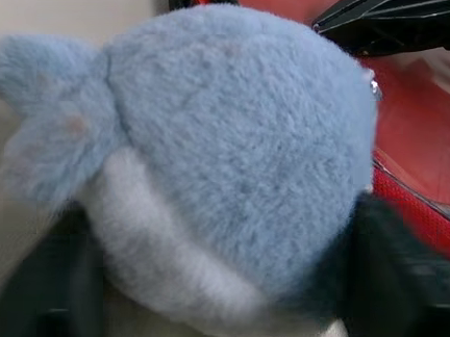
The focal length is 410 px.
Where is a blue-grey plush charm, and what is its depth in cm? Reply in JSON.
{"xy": [233, 161], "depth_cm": 7.2}
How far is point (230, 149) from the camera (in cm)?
7.2
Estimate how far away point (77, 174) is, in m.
0.069
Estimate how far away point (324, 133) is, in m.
0.078
